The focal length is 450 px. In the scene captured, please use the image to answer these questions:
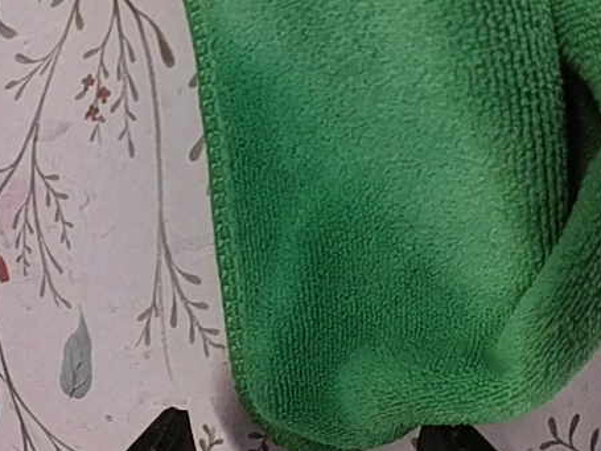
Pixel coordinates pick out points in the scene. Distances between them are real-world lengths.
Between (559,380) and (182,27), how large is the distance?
117 mm

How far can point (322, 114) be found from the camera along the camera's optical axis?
0.090 m

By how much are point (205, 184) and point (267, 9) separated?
4.3 centimetres

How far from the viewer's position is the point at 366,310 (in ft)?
0.312

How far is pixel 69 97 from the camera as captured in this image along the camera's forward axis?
0.105 meters

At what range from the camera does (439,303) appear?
8.9 centimetres

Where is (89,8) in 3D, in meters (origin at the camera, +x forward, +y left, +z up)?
(0.103, 0.058, 0.058)

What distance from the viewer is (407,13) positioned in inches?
2.95

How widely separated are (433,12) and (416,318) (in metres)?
0.061

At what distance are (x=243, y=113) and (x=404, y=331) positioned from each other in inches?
2.29

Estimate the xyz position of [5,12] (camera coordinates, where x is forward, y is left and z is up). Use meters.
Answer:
(0.104, 0.089, 0.062)

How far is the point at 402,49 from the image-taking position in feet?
0.257

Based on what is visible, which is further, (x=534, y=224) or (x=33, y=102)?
(x=33, y=102)

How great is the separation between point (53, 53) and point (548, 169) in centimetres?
12.3

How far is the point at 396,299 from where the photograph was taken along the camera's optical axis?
0.305ft

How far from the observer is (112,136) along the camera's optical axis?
0.345ft

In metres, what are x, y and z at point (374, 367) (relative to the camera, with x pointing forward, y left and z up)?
(0.094, -0.016, -0.031)

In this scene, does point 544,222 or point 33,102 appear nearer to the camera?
point 544,222

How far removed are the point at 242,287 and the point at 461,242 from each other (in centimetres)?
4.8

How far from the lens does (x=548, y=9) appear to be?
0.066 m
